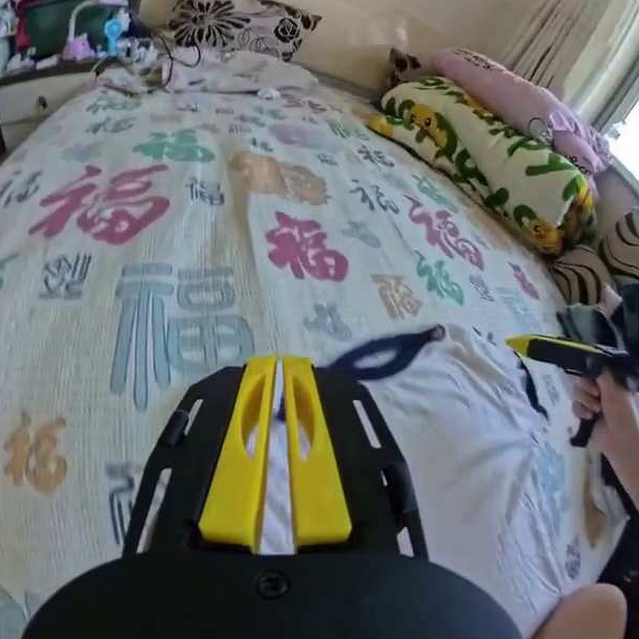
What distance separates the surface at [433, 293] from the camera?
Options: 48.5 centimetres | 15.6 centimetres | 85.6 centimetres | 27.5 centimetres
48.5 centimetres

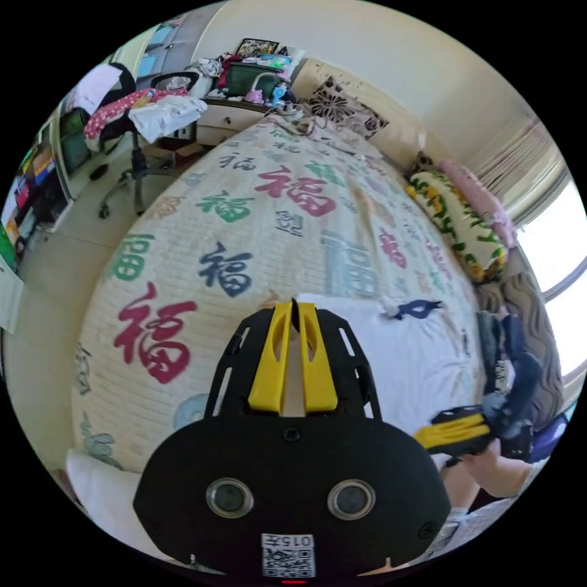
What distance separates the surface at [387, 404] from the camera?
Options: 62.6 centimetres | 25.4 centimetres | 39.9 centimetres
25.4 centimetres

